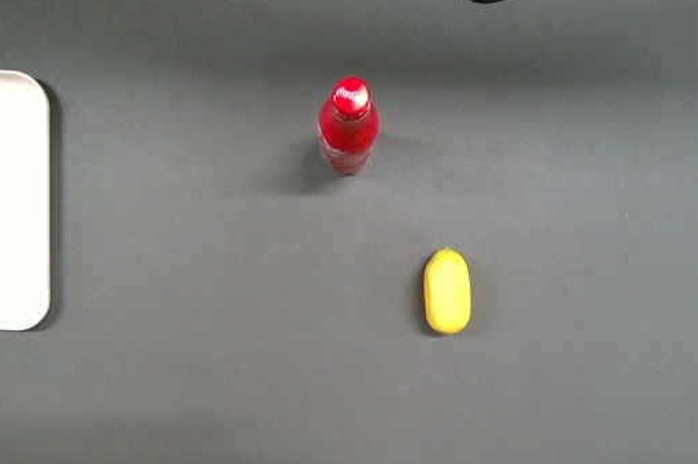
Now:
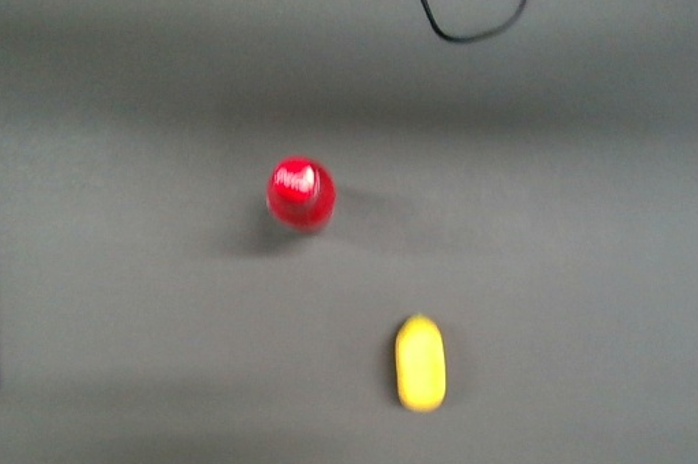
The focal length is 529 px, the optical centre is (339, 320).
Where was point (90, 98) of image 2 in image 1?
[154, 50]
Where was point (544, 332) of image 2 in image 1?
[560, 267]
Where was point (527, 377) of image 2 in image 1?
[545, 309]
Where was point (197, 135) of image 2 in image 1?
[248, 84]
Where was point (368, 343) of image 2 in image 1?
[399, 275]
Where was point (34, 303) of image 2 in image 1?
[98, 234]
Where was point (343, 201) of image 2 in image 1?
[379, 144]
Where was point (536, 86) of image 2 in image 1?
[552, 44]
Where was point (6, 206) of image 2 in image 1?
[75, 146]
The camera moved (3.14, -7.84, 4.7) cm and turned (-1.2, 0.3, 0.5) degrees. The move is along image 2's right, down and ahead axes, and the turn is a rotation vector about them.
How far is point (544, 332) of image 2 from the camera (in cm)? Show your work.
Same point in image 1: (560, 267)
Lens distortion: small
Corrected for the turn = (560, 267) rotated by (1.2, -0.3, -0.5) degrees = (557, 254)
Shift in y = 254 - 332 = -78 px
Pixels from centre = 254 - 320 = -66 px
Depth = (focal length · move down - pixels from centre · move ahead) / shift = (529 · (-7.84) - (-66) · 4.7) / (-78) = (-4147.36 - (-310.2)) / (-78) = -3837.16 / (-78) = 49.2 cm
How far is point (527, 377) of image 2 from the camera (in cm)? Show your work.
Same point in image 1: (545, 309)
Lens distortion: small
Corrected for the turn = (545, 309) rotated by (1.2, -0.3, -0.5) degrees = (542, 296)
Shift in y = 296 - 377 = -81 px
Pixels from centre = 296 - 320 = -24 px
Depth = (focal length · move down - pixels from centre · move ahead) / shift = (529 · (-7.84) - (-24) · 4.7) / (-81) = (-4147.36 - (-112.8)) / (-81) = -4034.56 / (-81) = 49.8 cm
